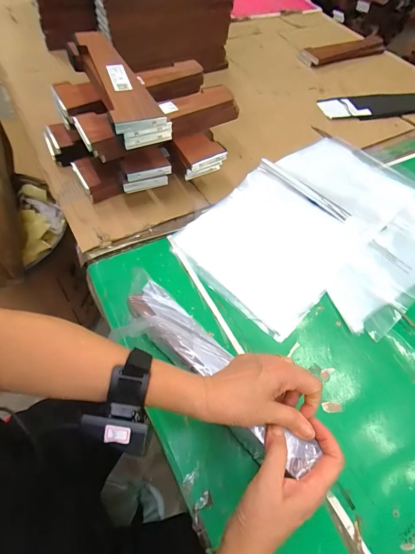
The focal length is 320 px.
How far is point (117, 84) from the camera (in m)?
0.540
